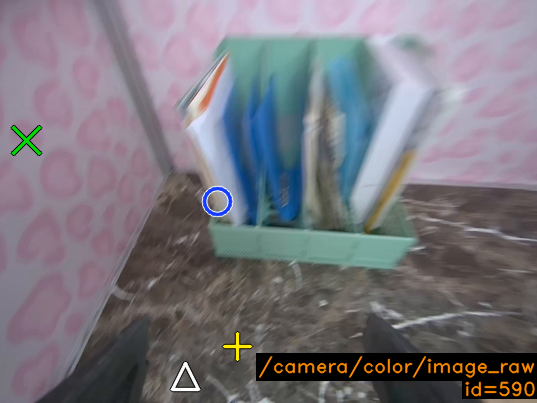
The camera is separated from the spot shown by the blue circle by 345 mm.
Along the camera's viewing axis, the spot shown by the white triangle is 314 mm out.
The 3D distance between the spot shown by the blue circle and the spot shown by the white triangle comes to 238 mm.
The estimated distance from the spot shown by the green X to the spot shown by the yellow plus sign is 398 mm.
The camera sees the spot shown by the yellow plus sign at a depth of 340 mm.
